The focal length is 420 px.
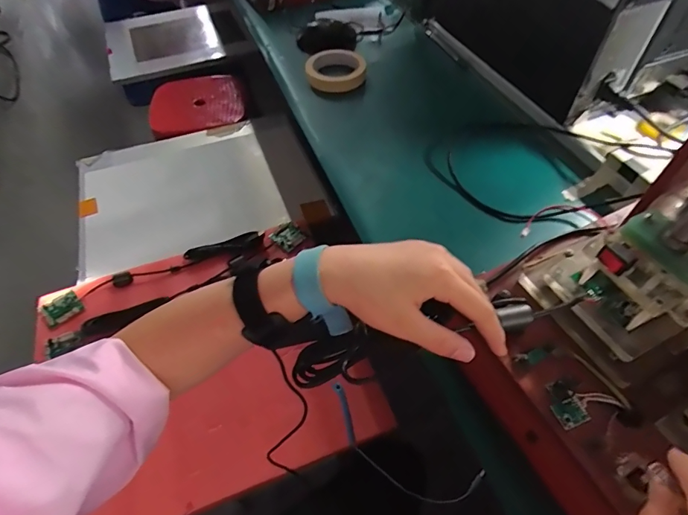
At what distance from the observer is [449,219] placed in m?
0.537

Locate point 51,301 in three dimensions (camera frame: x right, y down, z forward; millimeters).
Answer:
(-494, 73, 705)

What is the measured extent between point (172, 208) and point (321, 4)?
52.5 centimetres

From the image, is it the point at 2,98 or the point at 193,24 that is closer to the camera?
the point at 193,24

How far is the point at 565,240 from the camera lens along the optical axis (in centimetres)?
39.1

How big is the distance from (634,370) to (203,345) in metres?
0.330

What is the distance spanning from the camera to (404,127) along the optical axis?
1.993 ft

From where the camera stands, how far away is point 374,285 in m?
0.287

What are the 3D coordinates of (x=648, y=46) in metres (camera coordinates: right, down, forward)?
(0.382, -0.265, 0.525)

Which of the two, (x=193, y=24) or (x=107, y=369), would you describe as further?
(x=193, y=24)

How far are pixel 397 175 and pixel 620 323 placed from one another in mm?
324

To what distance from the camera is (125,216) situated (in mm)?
886

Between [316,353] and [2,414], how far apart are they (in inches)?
8.50

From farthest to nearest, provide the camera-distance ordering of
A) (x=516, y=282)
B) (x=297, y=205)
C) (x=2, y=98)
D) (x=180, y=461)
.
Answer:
(x=2, y=98) → (x=297, y=205) → (x=180, y=461) → (x=516, y=282)

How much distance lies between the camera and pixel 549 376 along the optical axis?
317 millimetres

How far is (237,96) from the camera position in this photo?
3.801ft

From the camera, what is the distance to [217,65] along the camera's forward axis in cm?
121.1

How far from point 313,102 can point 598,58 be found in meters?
0.392

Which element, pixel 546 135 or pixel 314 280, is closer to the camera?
pixel 314 280

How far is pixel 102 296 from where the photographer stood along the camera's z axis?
28.33 inches

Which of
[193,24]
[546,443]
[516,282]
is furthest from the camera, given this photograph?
[193,24]

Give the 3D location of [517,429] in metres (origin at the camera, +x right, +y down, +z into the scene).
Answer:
(0.136, 0.135, 0.327)
